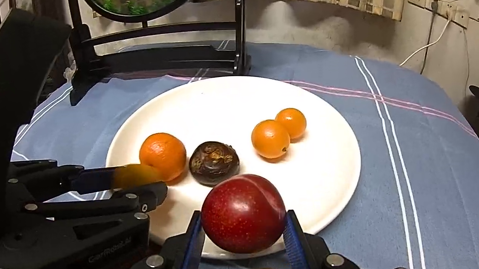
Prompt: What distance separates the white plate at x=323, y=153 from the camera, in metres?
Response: Approx. 0.233 m.

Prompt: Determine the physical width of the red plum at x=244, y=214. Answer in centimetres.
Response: Approx. 3.9 cm.

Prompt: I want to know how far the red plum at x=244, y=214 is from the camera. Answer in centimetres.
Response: Approx. 9.7 cm.

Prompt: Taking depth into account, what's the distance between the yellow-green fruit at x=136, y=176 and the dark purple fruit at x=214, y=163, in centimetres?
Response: Approx. 6.8 cm.

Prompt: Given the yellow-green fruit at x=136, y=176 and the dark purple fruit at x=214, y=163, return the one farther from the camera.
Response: The dark purple fruit.

